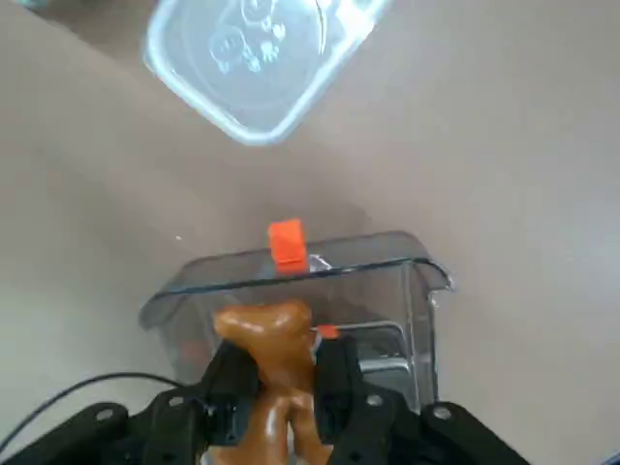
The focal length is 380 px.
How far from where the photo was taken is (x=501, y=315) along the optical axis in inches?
12.46

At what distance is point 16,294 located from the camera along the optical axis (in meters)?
0.321

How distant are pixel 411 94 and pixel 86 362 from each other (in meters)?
0.362

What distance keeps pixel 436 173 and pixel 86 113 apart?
258 mm

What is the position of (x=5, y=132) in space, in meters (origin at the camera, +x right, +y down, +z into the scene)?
(-0.226, -0.077, 0.273)

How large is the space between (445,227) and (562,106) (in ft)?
0.374

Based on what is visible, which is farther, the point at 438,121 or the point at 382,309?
the point at 382,309

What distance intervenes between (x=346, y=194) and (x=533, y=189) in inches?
5.50

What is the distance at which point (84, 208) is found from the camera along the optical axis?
0.961ft

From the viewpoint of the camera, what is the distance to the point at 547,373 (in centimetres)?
33.6

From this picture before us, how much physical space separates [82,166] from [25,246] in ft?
0.297

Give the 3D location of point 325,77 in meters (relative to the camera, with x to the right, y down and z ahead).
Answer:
(0.008, -0.108, 0.254)

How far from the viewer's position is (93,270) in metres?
0.312

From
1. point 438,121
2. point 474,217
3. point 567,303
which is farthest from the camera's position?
point 567,303

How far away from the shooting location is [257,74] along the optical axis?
0.837 ft

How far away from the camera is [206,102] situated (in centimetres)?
26.2

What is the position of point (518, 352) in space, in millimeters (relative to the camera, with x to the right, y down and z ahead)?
(182, 102, 329)

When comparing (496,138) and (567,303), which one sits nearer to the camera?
(496,138)

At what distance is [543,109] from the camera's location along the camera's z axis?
0.259 metres

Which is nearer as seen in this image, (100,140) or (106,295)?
(100,140)

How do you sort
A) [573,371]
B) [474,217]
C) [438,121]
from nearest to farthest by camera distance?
[438,121]
[474,217]
[573,371]

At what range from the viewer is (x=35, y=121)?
27.0cm

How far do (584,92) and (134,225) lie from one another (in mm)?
342
